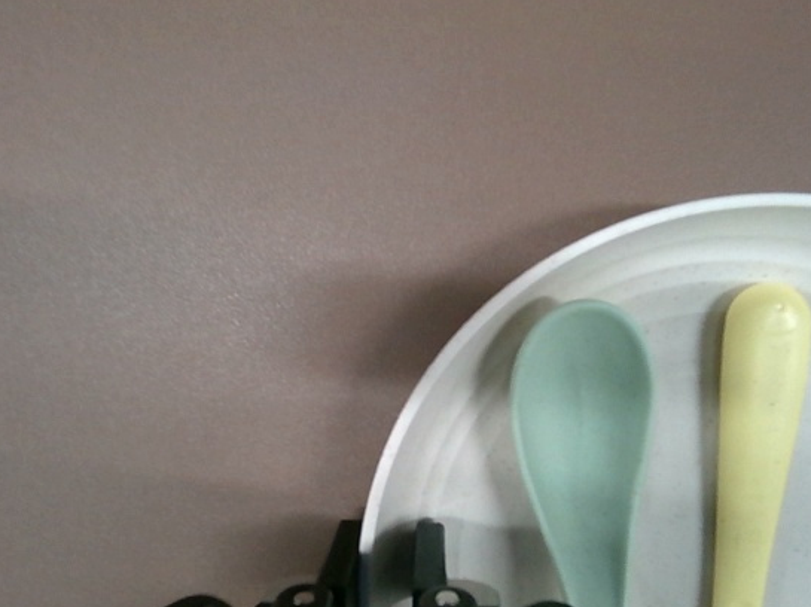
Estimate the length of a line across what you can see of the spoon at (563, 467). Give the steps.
Actual span ≈ 3.1 cm
Edges: (520, 467), (639, 467)
Span in pixels = 639 - 520 = 119 px
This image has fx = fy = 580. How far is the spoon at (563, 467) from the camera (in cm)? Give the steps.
Distance = focal length × actual span / span in pixels = 580 × 3.1 / 119 = 15.1 cm
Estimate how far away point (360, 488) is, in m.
0.158
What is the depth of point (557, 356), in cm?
14.1
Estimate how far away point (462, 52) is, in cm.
15.3
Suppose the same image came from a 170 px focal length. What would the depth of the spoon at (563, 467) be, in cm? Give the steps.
Distance = focal length × actual span / span in pixels = 170 × 3.1 / 119 = 4.4 cm
